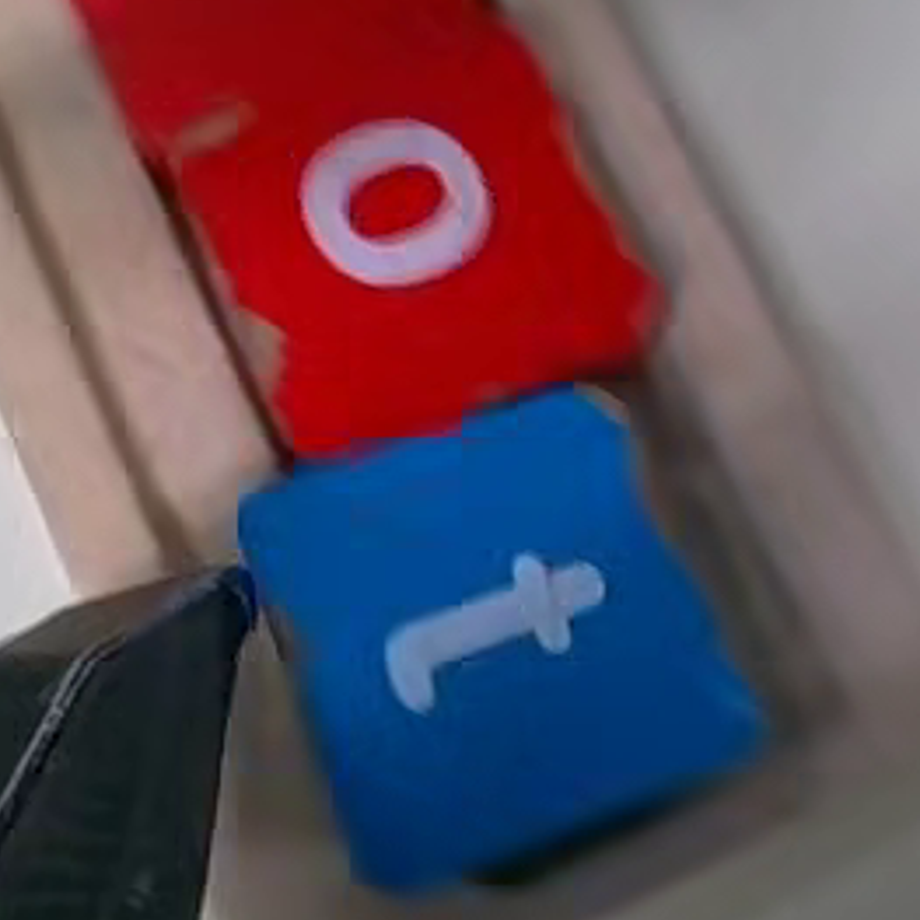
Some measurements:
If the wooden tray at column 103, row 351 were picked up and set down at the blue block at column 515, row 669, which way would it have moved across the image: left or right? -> right
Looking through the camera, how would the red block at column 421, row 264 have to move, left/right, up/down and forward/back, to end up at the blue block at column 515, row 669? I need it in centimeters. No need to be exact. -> 1 cm to the right; 3 cm down; 2 cm back
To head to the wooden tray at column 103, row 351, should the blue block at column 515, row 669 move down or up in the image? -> up
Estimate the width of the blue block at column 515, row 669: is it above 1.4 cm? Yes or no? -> yes
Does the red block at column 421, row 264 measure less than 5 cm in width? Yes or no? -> yes
